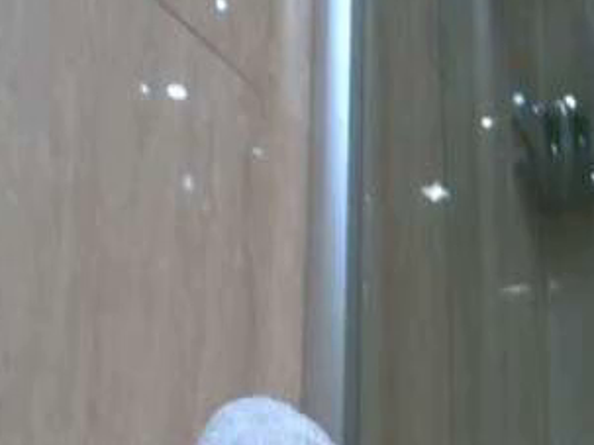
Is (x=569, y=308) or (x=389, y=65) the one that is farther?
(x=389, y=65)

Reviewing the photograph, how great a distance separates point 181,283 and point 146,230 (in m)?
0.041

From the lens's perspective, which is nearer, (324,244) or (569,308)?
(569,308)

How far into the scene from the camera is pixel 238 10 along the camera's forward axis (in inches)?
22.16

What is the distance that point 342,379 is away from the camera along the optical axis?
55.4 cm

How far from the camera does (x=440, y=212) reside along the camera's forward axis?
574mm

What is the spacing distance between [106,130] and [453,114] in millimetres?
317

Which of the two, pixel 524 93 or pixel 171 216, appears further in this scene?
pixel 524 93

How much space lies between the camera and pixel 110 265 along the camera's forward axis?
1.311 feet

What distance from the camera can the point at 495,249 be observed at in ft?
1.769

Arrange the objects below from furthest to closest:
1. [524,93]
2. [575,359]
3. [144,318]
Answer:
[524,93], [575,359], [144,318]

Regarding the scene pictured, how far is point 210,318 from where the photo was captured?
471mm

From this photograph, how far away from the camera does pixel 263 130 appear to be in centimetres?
56.9

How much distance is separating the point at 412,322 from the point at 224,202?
0.180 meters

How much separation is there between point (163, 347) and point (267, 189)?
169 millimetres

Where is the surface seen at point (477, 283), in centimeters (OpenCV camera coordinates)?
(14.4, 3.9, 53.9)

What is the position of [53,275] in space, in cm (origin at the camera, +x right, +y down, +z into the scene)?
(-14.4, 2.3, 36.3)

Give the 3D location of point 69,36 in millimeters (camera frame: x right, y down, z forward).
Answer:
(-145, -88, 401)

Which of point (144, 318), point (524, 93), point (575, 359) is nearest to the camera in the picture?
point (144, 318)

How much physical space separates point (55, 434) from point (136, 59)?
20.4 cm

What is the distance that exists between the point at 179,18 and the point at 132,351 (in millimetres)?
202

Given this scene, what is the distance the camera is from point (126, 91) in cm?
43.5

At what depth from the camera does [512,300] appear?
0.520 m
